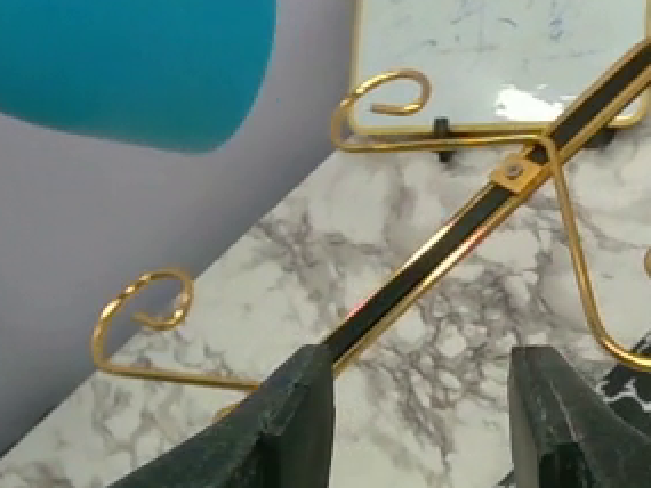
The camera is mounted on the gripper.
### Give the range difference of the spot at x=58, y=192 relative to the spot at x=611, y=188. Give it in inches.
4.9

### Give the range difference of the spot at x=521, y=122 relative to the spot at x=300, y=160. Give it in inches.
-7.3

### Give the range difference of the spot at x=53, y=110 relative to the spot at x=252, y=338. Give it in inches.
-21.0

